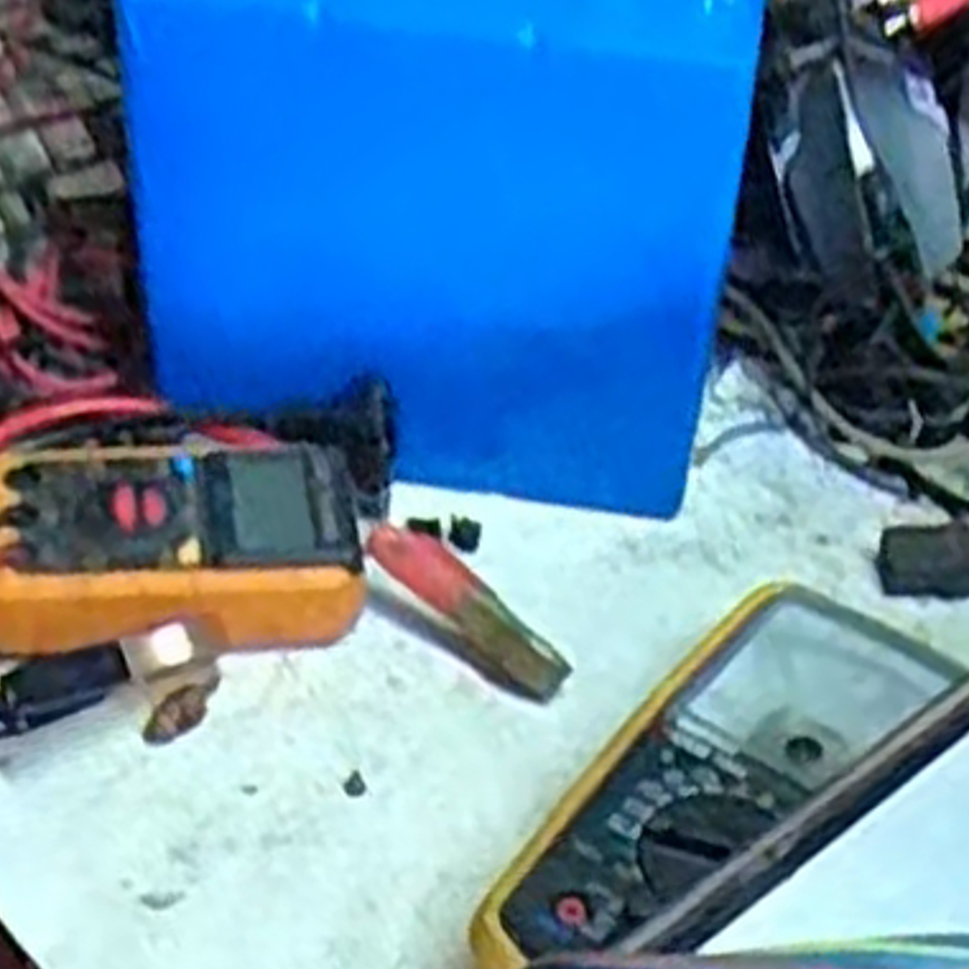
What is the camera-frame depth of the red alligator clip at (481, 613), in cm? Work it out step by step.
Opposite edges: (379, 525), (554, 698)
Real size across the line of sight ≈ 7.4 cm
Size in pixels = sqrt((554 - 379)^2 + (698 - 525)^2) = 246 px
Focal length ≈ 1760 px
Depth = focal length * real size / size in pixels = 1760 * 7.4 / 246 = 52.9 cm
